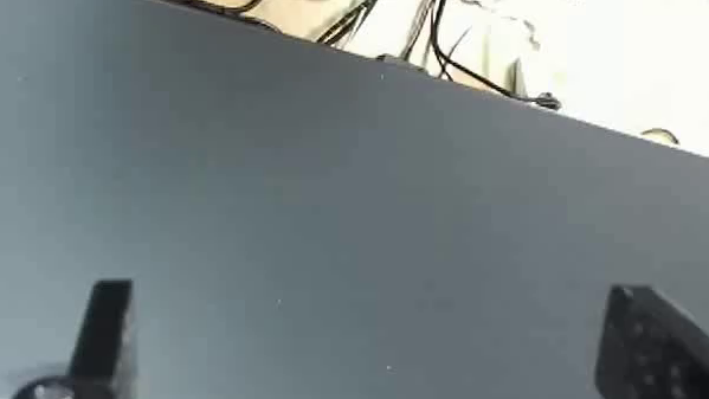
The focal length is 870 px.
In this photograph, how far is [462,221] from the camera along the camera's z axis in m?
0.45

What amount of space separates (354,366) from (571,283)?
0.400 feet

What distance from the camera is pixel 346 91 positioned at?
1.396 feet

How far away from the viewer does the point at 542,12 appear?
1267mm

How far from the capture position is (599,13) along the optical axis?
1294 millimetres

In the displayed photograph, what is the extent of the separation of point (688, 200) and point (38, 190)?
334 millimetres

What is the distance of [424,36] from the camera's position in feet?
4.00

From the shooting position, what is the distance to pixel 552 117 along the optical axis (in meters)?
0.46

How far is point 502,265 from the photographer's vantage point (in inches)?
18.21

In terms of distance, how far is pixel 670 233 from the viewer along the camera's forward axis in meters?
0.49

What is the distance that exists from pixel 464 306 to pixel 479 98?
0.10m

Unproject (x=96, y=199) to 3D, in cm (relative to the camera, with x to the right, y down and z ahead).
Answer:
(-12.1, 0.0, 39.5)

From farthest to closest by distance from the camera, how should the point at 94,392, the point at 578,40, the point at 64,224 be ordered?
the point at 578,40, the point at 64,224, the point at 94,392

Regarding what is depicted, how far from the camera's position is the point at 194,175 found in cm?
40.8

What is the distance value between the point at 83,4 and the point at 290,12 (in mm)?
837

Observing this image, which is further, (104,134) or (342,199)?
(342,199)

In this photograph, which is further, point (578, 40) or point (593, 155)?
point (578, 40)

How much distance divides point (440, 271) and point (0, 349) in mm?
221

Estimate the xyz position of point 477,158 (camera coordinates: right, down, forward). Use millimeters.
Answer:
(60, -21, 451)

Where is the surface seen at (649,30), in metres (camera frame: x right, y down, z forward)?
(0.408, -0.238, 1.319)

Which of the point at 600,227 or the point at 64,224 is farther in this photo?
the point at 600,227

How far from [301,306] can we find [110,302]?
0.970 ft

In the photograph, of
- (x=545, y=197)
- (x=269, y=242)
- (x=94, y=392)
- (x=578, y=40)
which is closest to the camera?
(x=94, y=392)
